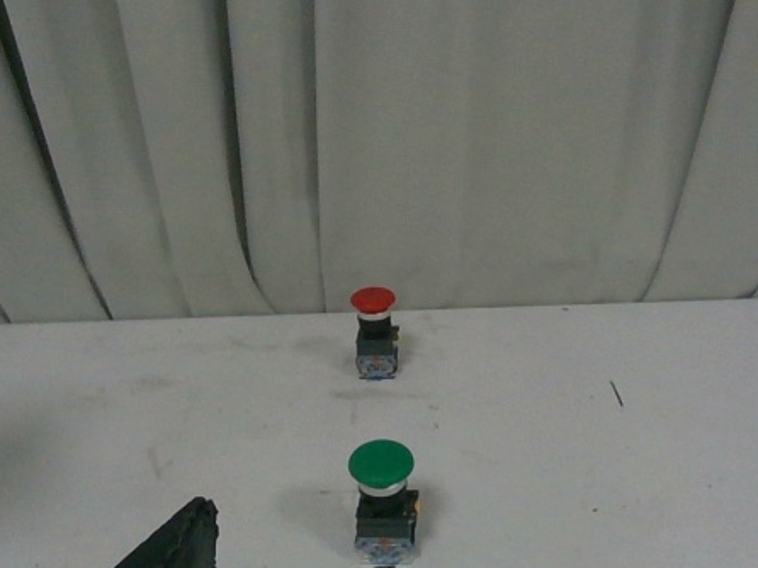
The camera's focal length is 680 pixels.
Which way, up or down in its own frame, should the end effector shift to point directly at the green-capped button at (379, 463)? down
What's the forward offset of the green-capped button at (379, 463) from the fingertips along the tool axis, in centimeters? 23.1
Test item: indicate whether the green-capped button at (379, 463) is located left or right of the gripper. left
